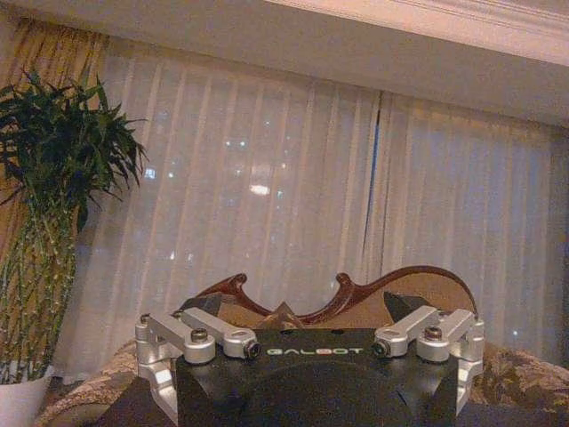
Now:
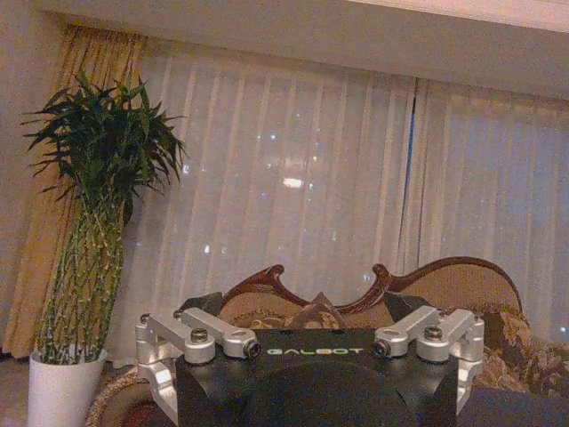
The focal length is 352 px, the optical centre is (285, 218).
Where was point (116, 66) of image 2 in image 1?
[73, 64]
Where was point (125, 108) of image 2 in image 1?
[81, 108]
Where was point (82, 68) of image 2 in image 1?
[35, 64]
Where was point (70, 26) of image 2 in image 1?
[23, 19]
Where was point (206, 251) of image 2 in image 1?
[168, 259]
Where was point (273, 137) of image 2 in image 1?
[241, 144]
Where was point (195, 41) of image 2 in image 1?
[159, 43]
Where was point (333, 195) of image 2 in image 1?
[299, 203]
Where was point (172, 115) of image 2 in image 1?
[133, 117]
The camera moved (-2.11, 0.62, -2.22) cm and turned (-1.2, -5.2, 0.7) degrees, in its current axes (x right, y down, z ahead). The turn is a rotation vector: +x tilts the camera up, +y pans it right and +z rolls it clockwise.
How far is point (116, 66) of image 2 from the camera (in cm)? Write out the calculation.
Same point in image 1: (73, 64)
Lens distortion: small
Corrected for the turn = (73, 64) rotated by (1.2, 5.2, -0.7) degrees = (111, 65)
Parallax in x = 111 − 116 = -5 px, too small to triangulate
Estimated depth ≈ 248.2 cm
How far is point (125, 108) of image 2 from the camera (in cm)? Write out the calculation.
Same point in image 1: (81, 108)
Lens distortion: small
Corrected for the turn = (81, 108) rotated by (1.2, 5.2, -0.7) degrees = (119, 107)
Parallax in x = 119 − 125 = -6 px, too small to triangulate
Estimated depth ≈ 176.9 cm
